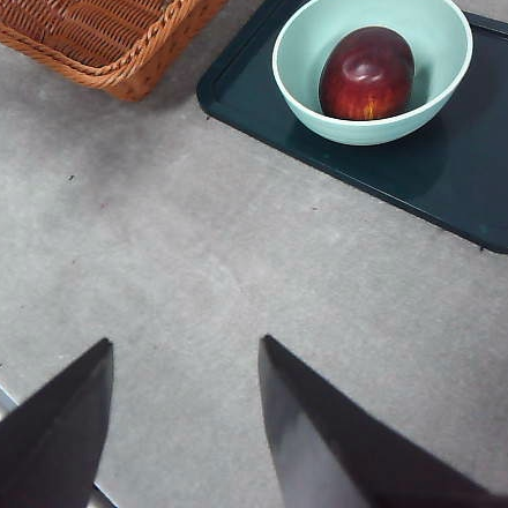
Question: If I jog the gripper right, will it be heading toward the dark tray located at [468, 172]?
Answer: Yes.

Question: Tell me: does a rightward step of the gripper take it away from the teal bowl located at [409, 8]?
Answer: No.

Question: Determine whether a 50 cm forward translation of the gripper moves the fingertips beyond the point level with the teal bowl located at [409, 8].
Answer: Yes.

